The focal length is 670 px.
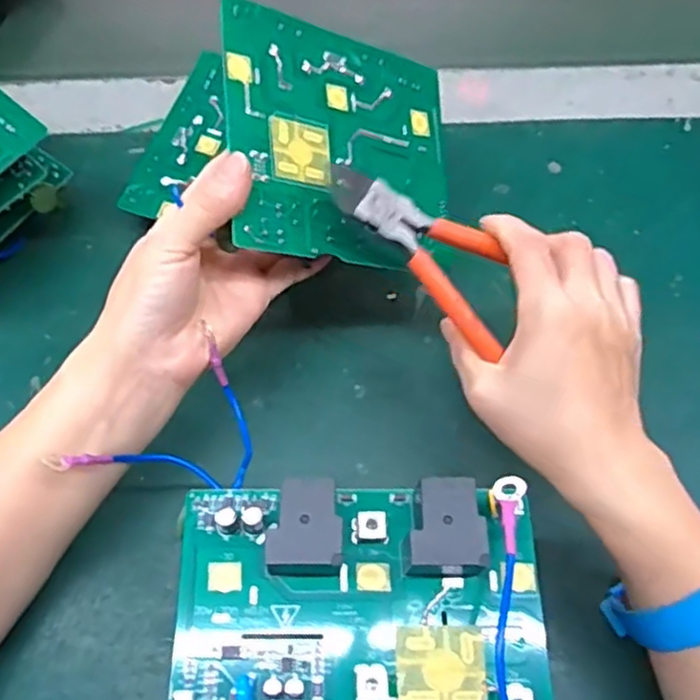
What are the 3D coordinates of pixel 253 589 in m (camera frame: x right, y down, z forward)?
(-0.036, 0.089, 0.236)

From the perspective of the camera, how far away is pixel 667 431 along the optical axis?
39.6cm

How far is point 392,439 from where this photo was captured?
14.49 inches

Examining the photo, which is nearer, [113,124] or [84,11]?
[113,124]

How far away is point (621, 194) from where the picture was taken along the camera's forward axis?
448mm

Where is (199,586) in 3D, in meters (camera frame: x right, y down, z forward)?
(-0.056, 0.088, 0.235)

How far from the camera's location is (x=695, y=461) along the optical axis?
383 mm

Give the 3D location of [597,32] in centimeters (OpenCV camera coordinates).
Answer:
(17.6, -22.4, 52.4)

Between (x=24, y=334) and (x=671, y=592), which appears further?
(x=24, y=334)

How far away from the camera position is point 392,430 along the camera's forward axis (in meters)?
0.371

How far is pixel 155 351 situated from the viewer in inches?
11.42

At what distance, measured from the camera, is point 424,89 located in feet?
1.252

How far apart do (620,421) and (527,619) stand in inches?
3.66

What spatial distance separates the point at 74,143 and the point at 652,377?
1.285ft

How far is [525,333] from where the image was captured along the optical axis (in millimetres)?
292

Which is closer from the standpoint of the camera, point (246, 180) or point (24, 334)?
point (246, 180)

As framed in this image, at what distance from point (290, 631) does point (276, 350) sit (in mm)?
194

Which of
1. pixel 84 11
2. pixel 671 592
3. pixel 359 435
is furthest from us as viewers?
pixel 84 11

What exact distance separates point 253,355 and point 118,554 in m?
0.134

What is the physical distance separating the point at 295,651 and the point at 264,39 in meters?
0.265

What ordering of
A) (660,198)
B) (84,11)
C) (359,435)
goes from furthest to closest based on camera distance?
(84,11) > (660,198) > (359,435)

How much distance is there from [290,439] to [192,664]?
6.33 inches

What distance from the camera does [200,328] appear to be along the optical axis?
0.304 metres
